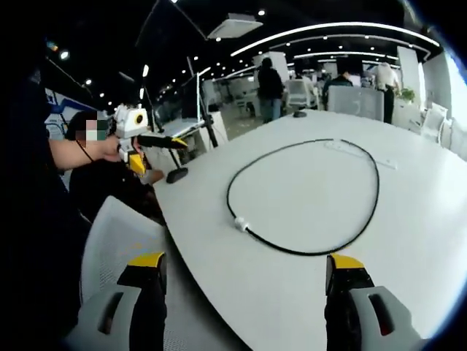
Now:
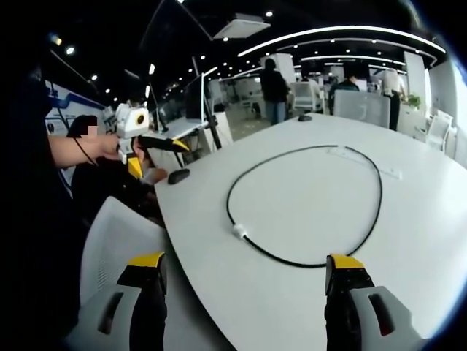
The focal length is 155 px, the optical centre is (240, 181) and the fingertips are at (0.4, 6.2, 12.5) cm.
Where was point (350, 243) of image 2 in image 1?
[348, 233]
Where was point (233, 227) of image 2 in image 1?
[235, 220]
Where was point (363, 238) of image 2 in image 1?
[360, 228]
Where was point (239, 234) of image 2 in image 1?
[240, 227]
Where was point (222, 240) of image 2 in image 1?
[224, 233]
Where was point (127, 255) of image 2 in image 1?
[127, 255]
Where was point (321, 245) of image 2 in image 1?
[320, 236]
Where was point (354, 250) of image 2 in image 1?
[352, 239]
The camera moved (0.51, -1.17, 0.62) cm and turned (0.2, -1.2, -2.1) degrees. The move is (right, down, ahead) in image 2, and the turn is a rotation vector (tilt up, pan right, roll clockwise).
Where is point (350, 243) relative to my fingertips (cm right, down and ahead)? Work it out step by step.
Same point in image 1: (348, 233)
Lens distortion: too large to triangulate
Estimated depth: about 21.8 cm
Right of the camera: about 20.5 cm
Down from the camera: about 11.4 cm
From the fingertips = (right, down, depth) - fingertips = (20.5, 11.4, 21.8) - (0.4, 6.2, 12.5) = (20.1, 5.2, 9.3) cm
Would the fingertips close on that exact spot? no
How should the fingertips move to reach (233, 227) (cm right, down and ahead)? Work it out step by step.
Same point in image 1: (235, 220)
Lens distortion: small
Without the rotation = (235, 220) rotated by (-0.2, 1.2, 2.1) degrees = (237, 220)
Shift in y = 220 - 227 = -7 px, too small to triangulate
Estimated depth: about 30.6 cm
Right of the camera = (x - centre x) * depth / focal length = (233 - 240) * 30.6 / 155 = -1.4 cm
Down from the camera = (y - centre y) * depth / focal length = (227 - 181) * 30.6 / 155 = 9.1 cm
From the fingertips = (right, down, depth) - fingertips = (-1.4, 9.1, 30.6) - (0.4, 6.2, 12.5) = (-1.8, 2.9, 18.1) cm
Would the fingertips close on that exact spot? no
